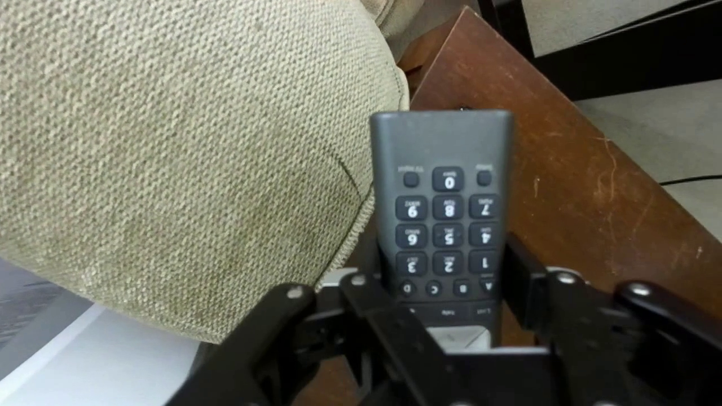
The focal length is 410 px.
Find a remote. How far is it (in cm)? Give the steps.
Location: (440, 150)
Opposite edges: (441, 111), (441, 326)
Apparent span = 326 − 111 = 215 px
True span ≈ 7.7 cm
Distance = focal length × true span ÷ apparent span = 410 × 7.7 ÷ 215 = 14.7 cm
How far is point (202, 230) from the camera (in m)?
0.197
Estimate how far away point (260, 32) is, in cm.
20.1
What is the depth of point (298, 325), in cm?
10.7
